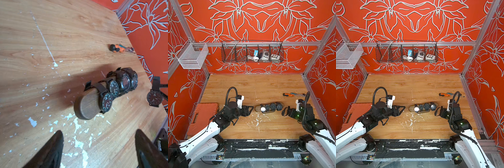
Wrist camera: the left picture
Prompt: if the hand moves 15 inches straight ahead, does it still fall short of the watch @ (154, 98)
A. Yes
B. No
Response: B.

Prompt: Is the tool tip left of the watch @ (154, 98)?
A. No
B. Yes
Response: B.

